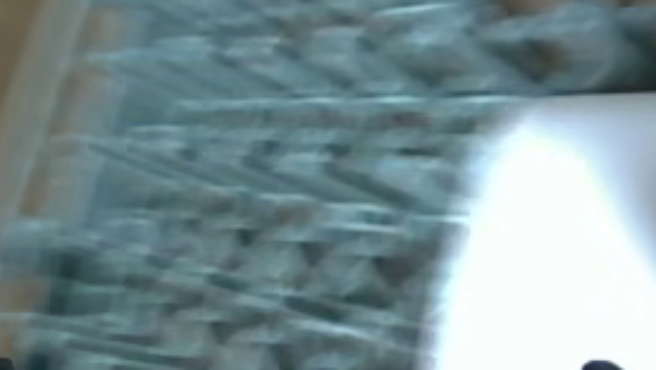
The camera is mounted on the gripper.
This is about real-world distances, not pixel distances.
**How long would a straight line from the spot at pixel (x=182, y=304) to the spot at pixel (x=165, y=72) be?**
16.9cm

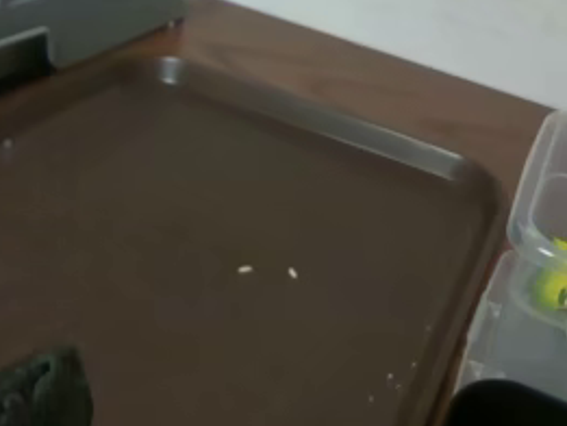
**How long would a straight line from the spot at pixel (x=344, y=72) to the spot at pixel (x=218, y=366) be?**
32.5cm

